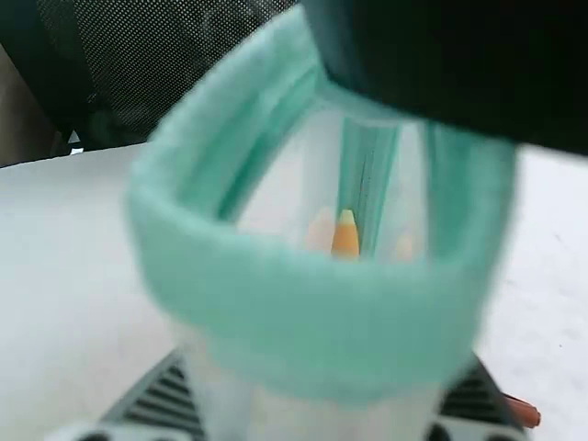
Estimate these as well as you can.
Along the camera's viewing axis, the spot at pixel <33, 423> is 23 cm out.
The distance between the lens and the spot at pixel <135, 318> is 28 cm.
The spot at pixel <527, 369> is at a depth of 25 cm.
Measured from the camera, the spot at pixel <103, 300> is 30 cm away.
Seen from the camera, the spot at pixel <86, 175> lies at a depth of 41 cm.
